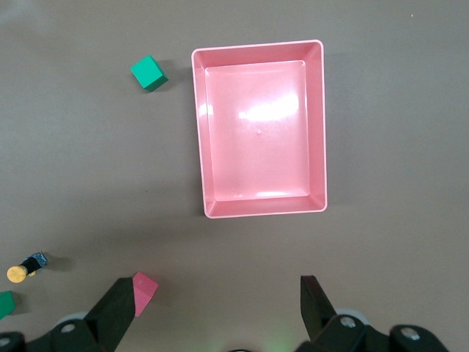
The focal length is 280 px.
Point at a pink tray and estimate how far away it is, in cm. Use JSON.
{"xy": [259, 93], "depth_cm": 61.3}
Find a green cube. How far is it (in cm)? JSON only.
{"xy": [147, 71], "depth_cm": 56.7}
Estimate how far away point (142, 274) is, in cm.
68.3
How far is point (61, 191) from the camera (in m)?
0.66
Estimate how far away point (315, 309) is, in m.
0.12
